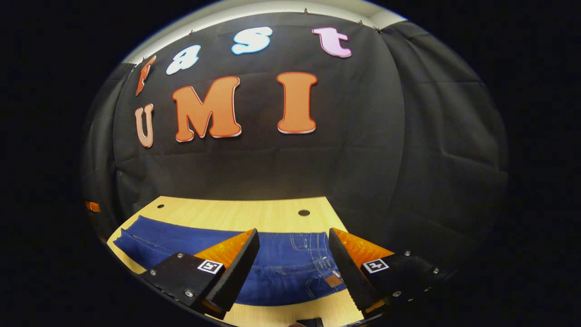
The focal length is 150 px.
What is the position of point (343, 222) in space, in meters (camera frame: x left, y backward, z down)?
(-0.320, -0.803, 0.389)

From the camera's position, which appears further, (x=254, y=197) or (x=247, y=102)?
(x=254, y=197)

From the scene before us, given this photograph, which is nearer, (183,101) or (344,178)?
(183,101)

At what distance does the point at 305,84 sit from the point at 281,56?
0.207 metres

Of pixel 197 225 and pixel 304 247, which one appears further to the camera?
pixel 197 225

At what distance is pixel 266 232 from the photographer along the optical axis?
487mm

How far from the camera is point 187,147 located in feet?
1.911

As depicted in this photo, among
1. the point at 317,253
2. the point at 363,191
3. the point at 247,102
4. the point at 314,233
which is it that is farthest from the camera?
the point at 363,191

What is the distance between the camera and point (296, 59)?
19.79 inches

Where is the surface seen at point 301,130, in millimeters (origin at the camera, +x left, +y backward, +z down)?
(-45, -630, -183)

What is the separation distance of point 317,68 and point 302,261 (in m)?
0.852

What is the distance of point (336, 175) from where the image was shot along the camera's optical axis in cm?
75.6

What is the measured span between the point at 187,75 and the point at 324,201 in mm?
1055

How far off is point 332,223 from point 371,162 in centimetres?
39.9

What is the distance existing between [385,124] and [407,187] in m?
0.390

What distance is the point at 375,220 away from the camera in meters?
0.694

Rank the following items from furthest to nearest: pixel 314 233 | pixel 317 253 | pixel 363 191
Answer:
pixel 363 191, pixel 314 233, pixel 317 253

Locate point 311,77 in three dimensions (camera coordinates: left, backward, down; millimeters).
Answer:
(-91, -543, -455)

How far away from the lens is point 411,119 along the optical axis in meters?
0.532

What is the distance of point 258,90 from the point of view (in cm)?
54.3

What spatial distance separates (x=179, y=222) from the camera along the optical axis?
1.602 feet

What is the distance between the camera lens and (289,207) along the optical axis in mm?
691

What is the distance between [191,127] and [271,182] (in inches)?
20.03
